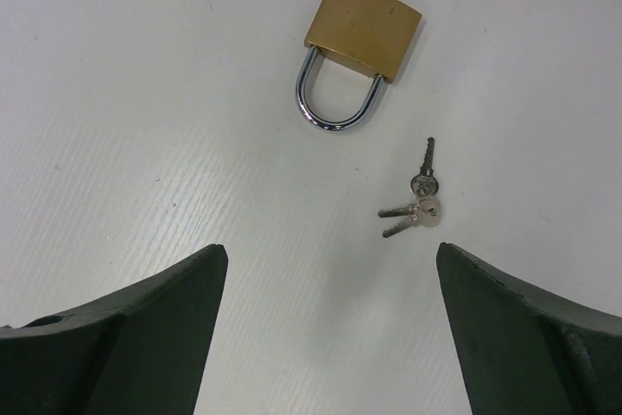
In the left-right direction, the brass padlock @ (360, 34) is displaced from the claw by 19 mm to the right.
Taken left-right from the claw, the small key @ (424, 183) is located 64 mm to the right.
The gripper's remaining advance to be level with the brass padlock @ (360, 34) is 167 mm.
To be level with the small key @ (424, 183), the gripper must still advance 97 mm.
